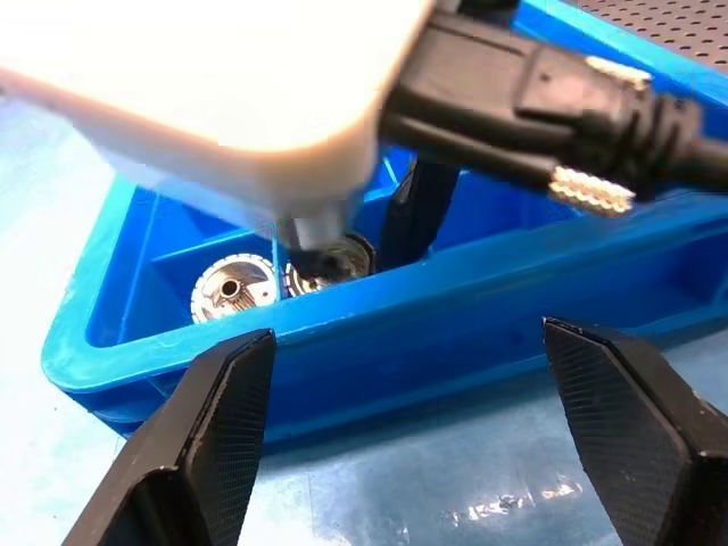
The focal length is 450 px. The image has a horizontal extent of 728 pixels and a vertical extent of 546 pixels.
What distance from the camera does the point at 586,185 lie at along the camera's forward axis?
6.0 centimetres

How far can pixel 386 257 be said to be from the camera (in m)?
0.152

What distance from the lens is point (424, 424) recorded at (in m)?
0.152

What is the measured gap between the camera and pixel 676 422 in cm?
6.3

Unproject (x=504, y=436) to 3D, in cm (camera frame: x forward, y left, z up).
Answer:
(14.6, -4.5, -5.2)

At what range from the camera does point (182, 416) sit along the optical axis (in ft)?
0.224

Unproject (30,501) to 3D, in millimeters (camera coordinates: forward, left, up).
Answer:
(158, 119, -80)

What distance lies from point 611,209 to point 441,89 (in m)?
0.028

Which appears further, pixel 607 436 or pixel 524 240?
pixel 524 240

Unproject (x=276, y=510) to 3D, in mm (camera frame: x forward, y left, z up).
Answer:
(143, 28, -75)

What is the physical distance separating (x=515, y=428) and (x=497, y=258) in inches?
2.60

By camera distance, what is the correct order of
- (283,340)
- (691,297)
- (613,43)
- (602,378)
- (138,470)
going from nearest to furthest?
(138,470) → (602,378) → (283,340) → (691,297) → (613,43)

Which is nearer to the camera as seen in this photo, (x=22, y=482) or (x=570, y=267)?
(x=570, y=267)

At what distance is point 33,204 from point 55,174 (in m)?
0.036

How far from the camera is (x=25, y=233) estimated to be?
0.282 m

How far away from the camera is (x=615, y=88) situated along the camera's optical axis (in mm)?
61

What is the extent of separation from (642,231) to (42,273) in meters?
0.285

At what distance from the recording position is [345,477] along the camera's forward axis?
0.478 ft

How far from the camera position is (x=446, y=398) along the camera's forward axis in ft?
0.513

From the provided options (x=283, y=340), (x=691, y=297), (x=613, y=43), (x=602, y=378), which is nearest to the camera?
(x=602, y=378)

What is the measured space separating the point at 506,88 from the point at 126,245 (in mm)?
143

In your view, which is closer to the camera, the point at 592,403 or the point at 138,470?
the point at 138,470

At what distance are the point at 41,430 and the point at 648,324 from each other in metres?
0.228
